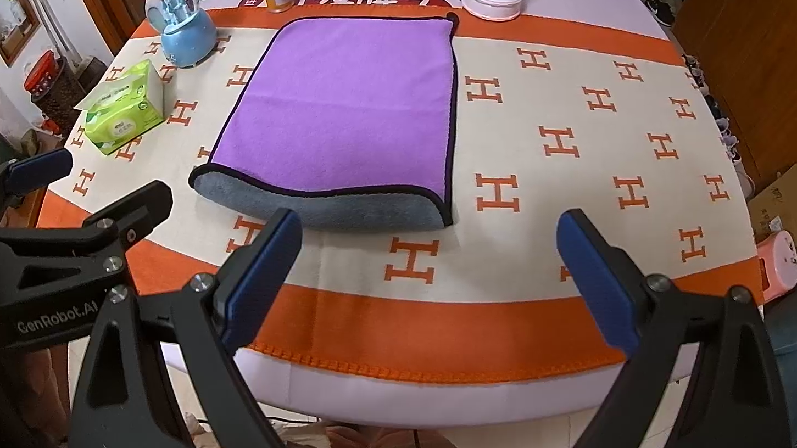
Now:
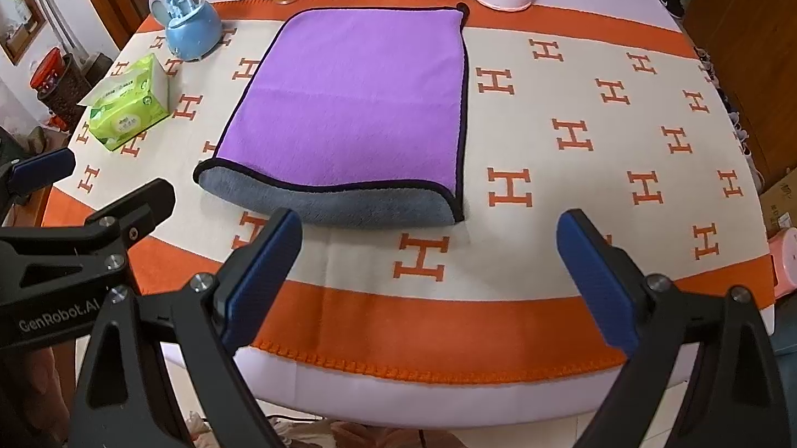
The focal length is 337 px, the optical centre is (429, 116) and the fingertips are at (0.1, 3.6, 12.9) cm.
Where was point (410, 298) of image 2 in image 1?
[401, 300]
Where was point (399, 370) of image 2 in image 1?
[390, 370]
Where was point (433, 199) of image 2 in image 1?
[422, 204]
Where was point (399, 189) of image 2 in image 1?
[388, 194]
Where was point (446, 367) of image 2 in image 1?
[437, 367]
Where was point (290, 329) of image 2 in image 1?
[284, 330]
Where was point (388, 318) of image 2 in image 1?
[379, 320]
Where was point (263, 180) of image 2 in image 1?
[257, 185]
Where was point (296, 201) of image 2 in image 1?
[288, 205]
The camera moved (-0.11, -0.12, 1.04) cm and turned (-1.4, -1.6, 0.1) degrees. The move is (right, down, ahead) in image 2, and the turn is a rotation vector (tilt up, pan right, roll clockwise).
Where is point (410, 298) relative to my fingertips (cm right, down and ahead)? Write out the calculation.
Same point in image 1: (401, 300)
Lens distortion: too large to triangulate
Depth by eye ≈ 27.1 cm
Right of the camera ≈ -1.7 cm
Down from the camera ≈ 16.4 cm
Offset = (right, down, depth) - fingertips = (-1.7, 16.4, 27.1) - (0.1, 3.6, 12.9) = (-1.8, 12.8, 14.2) cm
Would the fingertips close on that exact spot? no
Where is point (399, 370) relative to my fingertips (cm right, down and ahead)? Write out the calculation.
Same point in image 1: (390, 370)
Lens distortion: significant, but it mostly cancels in the depth
With the camera's turn undone = (390, 370) rotated by (1.4, 1.6, -0.1) degrees = (401, 357)
Disparity in y = 357 - 370 = -13 px
Pixels from centre = 357 - 116 = 241 px
Depth = (focal length · move down - pixels from centre · move ahead) / disparity = (337 · (-0.12) - 241 · 1.04) / (-13) = (-40.44 - 250.64) / (-13) = -291.08 / (-13) = 22.4 cm
Right of the camera ≈ -2.5 cm
Down from the camera ≈ 21.4 cm
Offset = (right, down, depth) - fingertips = (-2.5, 21.4, 22.4) - (0.1, 3.6, 12.9) = (-2.6, 17.8, 9.5) cm
Would the fingertips close on that exact spot? no
